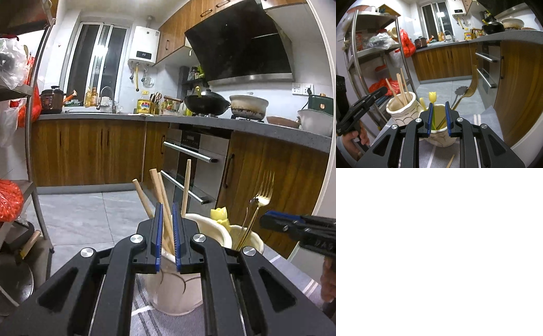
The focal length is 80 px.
> Which lies at the greater depth: the yellow tulip pick at pixel [432, 97] or the spot at [416, 131]?
yellow tulip pick at pixel [432, 97]
> please estimate depth for the grey spoon at pixel [460, 90]
Give it in inches.
6.0
> Taking 20 inches as the threshold, is the striped grey cloth at pixel [484, 116] beyond it from the camera? Reply YES or NO.
NO.
> Which is nearest the camera out of the spot at [499, 75] and the spot at [400, 94]?
spot at [400, 94]
> What distance is the spot at [492, 54] from the camera at, in inches?
19.0
> Which is the more distant of the spot at [396, 119] and the spot at [468, 34]?
spot at [468, 34]
